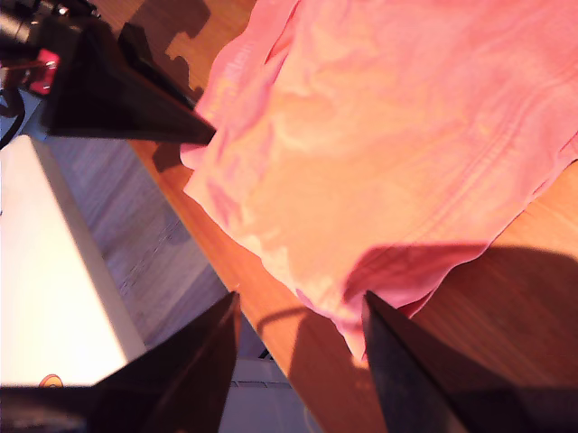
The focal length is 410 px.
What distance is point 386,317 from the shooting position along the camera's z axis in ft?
0.360

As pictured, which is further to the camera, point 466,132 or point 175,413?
point 466,132

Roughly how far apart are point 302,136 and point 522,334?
0.472 ft

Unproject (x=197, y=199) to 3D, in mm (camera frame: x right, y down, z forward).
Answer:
(-61, -11, 259)

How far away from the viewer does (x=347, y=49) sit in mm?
231

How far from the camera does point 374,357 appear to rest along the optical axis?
0.116m

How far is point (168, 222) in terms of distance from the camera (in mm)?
1325

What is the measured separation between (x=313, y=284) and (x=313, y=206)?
0.042 metres

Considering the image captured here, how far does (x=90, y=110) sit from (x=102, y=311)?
0.137 meters

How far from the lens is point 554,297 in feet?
0.497

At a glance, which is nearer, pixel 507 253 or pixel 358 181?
pixel 507 253

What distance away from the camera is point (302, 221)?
0.715 feet

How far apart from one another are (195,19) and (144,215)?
117.1 centimetres

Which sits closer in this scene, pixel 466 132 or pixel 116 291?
pixel 466 132

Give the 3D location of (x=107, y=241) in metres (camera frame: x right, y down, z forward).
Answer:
(-0.674, 0.090, 1.484)

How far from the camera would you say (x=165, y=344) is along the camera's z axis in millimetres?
95

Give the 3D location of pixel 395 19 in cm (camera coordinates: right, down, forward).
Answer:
(5.3, -10.5, 21.9)

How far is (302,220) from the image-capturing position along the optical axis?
21.9 cm

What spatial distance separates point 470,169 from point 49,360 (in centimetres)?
30.3

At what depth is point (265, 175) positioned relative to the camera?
9.46 inches

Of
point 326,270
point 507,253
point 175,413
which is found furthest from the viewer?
point 326,270

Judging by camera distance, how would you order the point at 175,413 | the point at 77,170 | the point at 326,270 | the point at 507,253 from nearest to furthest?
the point at 175,413 < the point at 507,253 < the point at 326,270 < the point at 77,170

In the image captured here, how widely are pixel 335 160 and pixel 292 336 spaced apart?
0.309 ft
